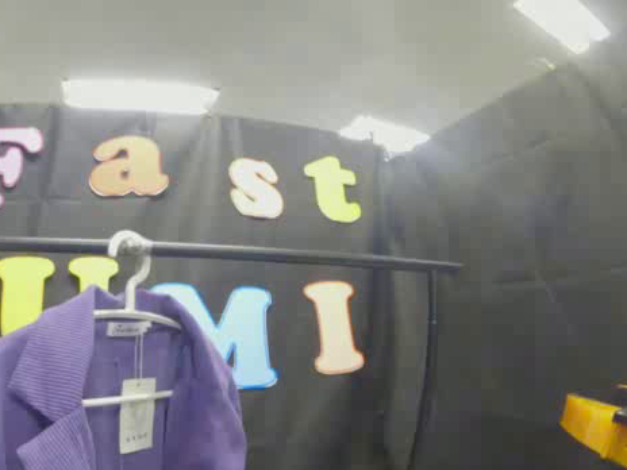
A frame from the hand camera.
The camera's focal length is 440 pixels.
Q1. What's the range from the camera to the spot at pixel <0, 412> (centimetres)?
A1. It's about 24.4 cm away.

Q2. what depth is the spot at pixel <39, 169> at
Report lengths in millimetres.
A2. It's roughly 1089 mm from the lens.

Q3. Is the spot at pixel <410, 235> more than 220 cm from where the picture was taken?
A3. no

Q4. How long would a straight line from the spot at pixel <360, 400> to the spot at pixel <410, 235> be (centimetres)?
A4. roughly 56.4 cm

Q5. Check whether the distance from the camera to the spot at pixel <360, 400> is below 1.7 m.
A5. yes

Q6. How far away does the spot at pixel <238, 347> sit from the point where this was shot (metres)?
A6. Maybe 1.123 m.

